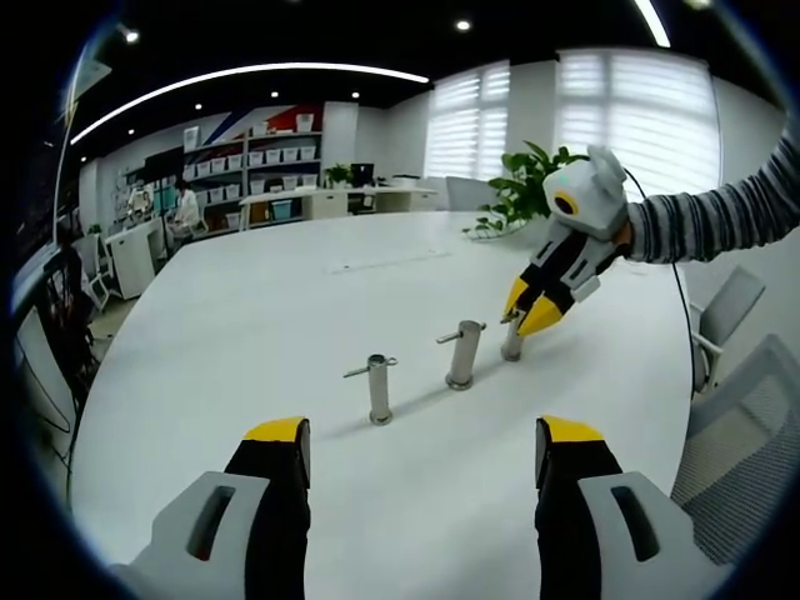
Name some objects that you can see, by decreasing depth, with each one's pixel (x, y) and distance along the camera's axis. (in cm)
- white storage bin: [308, 153], 403.9 cm
- white storage bin: [304, 121], 371.6 cm
- white storage bin: [273, 156], 370.8 cm
- white storage bin: [233, 191], 361.5 cm
- white storage bin: [216, 195], 346.6 cm
- white storage bin: [219, 164], 324.9 cm
- white window blind: [466, 125], 305.2 cm
- green potted plant: [339, 175], 289.9 cm
- white desk: [326, 203], 254.6 cm
- green potted plant: [521, 196], 74.8 cm

